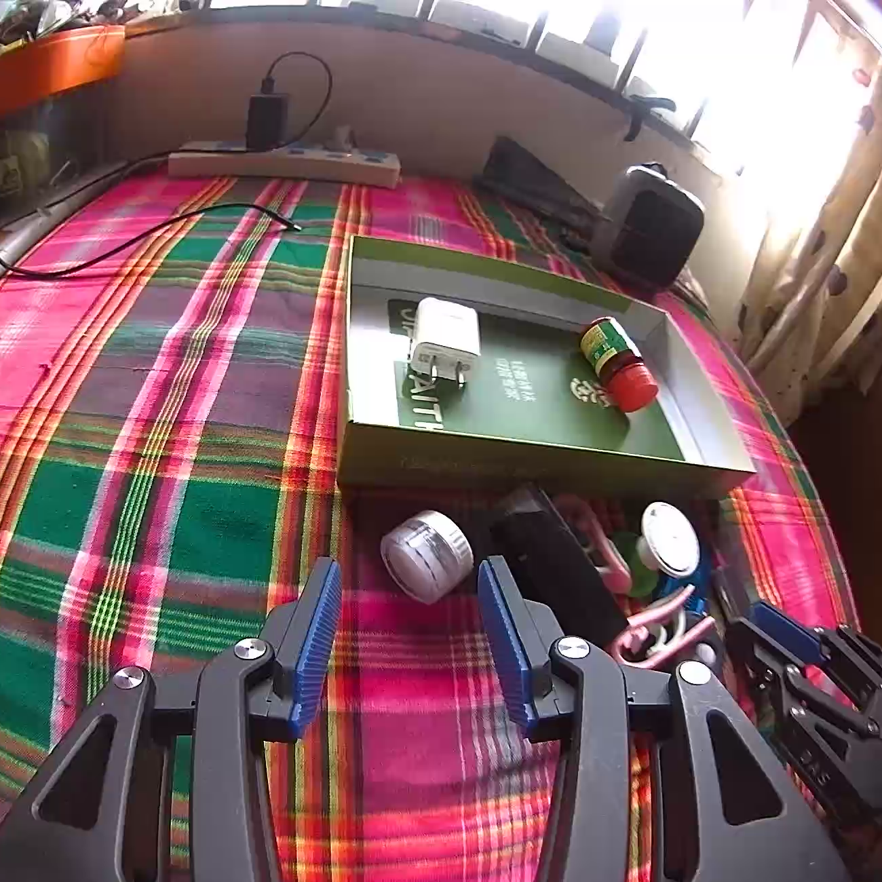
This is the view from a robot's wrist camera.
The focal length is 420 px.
the depth move for the red-capped bottle to reach the power strip, relative to the camera, is farther
direction to move the white round lid to reach the power strip, left or right: left
Vertical direction of the red-capped bottle from the white round lid in the frame: up
Pushing the red-capped bottle to the small silver-lidded jar moves it, in depth from the camera, closer
The red-capped bottle is the target; the vertical direction the small silver-lidded jar needs to travel in the image is up.
Vertical direction in the photo, the power strip to the red-capped bottle: down.
the depth move for the power strip to reach the white charger plug, relative to the camera, is closer
Pushing the white round lid to the red-capped bottle moves it, in depth from the camera, farther
